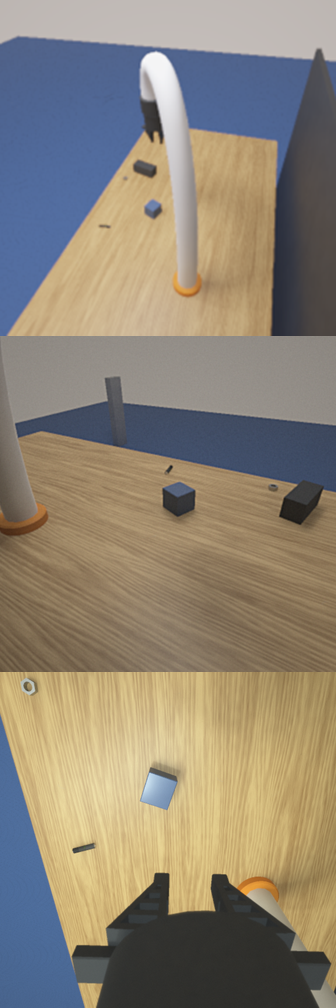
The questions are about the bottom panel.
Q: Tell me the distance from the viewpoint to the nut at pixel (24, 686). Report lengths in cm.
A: It's roughly 37.2 centimetres from the lens.
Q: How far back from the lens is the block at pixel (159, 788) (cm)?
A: Somewhere near 39.7 centimetres.
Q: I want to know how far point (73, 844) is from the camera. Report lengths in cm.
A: 48.8 centimetres.
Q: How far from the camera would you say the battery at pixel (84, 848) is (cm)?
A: It's 48.1 centimetres away.
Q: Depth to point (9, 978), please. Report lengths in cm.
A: It's about 184.3 centimetres away.
